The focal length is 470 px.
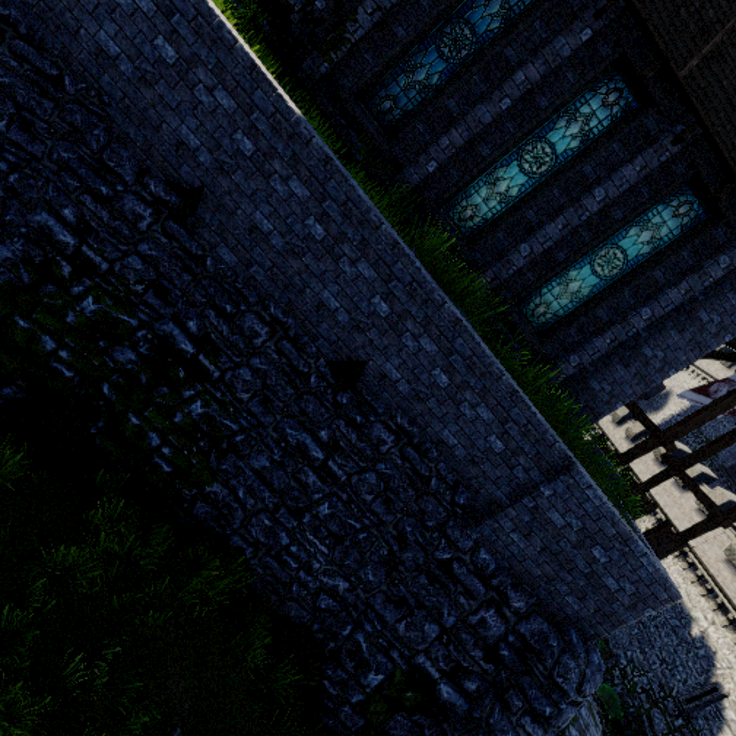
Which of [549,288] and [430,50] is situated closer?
[430,50]

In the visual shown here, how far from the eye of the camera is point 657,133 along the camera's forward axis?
9505mm

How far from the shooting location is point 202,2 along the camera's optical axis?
5800 mm

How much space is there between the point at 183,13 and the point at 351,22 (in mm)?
4584

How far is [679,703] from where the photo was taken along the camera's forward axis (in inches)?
976

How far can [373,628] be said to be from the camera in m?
8.75

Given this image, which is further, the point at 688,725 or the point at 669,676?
the point at 669,676

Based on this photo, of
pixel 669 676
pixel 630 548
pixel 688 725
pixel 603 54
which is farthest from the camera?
pixel 669 676

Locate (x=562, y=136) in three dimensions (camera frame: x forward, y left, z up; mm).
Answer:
(9918, -4345, 5167)

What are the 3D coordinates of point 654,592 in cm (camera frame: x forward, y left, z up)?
(847, -514, -398)

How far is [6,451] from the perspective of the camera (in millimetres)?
6758

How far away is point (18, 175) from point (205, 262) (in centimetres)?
275

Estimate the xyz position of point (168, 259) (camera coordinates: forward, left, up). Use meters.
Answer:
(7.01, 2.97, 1.65)

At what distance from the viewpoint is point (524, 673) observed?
8.88m

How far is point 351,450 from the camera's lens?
7.91m

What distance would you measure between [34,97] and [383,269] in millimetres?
5335

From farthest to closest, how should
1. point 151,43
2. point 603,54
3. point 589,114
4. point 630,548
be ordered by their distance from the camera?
point 589,114 > point 603,54 > point 630,548 > point 151,43

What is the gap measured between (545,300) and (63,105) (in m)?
10.1

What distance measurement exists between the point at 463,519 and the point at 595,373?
19.7ft

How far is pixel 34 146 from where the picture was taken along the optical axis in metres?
6.52

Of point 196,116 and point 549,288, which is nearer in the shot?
point 196,116

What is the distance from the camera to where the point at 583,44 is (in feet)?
29.7

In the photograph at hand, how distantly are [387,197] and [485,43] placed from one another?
3947mm
